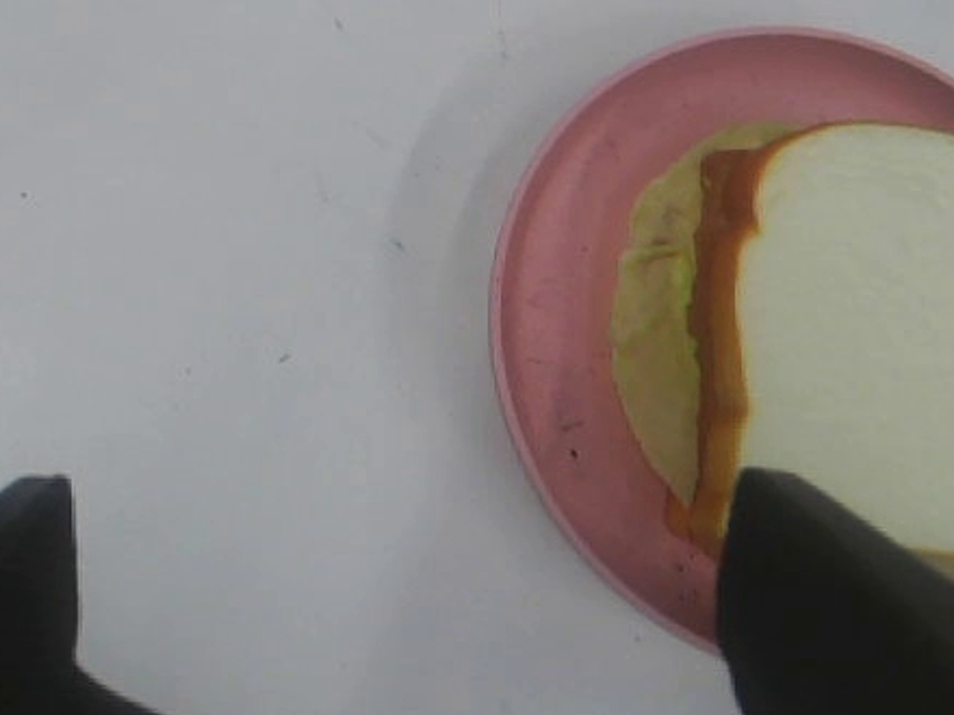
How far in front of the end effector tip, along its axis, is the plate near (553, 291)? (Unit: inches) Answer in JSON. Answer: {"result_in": 9.1}
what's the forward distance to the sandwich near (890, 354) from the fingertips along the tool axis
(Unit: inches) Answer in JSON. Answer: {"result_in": 7.2}
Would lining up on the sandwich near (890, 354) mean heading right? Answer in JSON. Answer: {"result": true}
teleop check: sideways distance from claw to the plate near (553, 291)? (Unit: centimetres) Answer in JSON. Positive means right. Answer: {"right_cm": 5.6}
